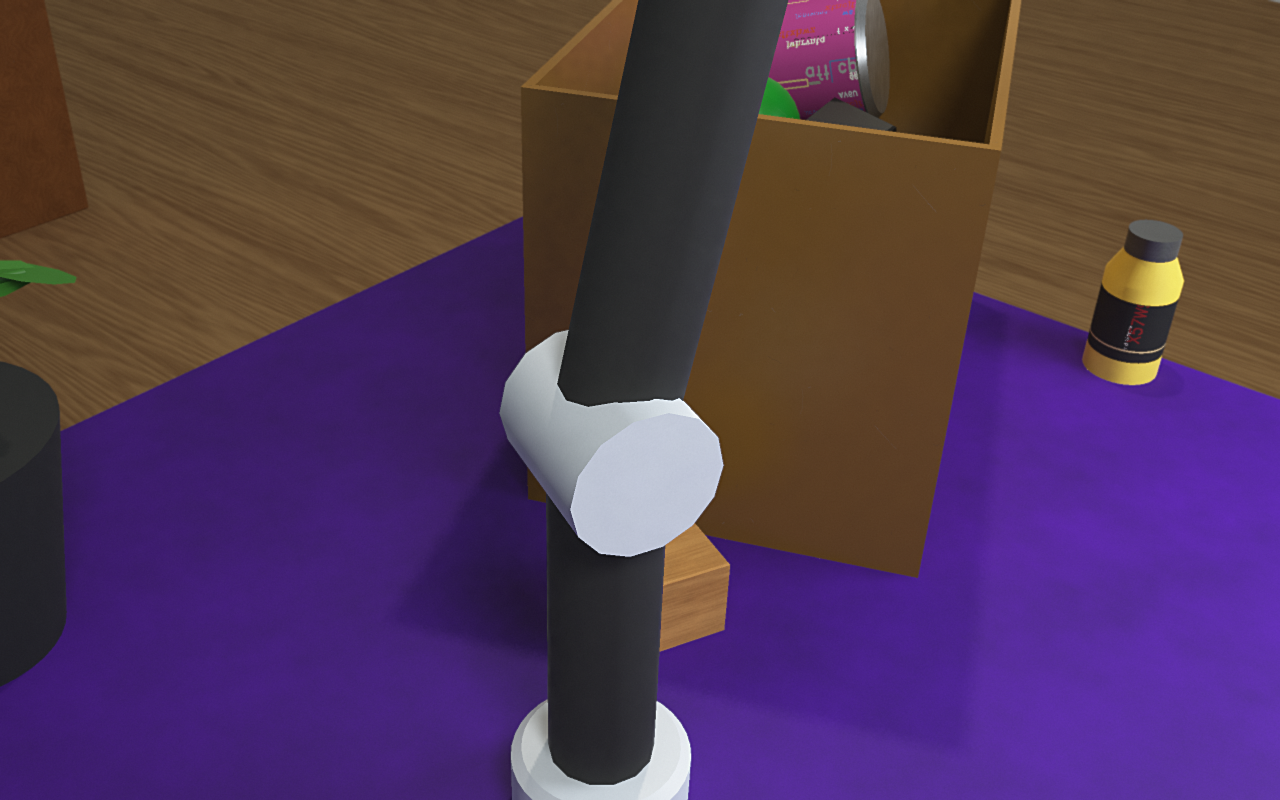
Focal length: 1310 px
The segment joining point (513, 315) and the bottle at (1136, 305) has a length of 37.7 cm.
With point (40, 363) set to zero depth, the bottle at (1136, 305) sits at -164.6 cm.
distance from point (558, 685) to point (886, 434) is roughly 21.3 cm
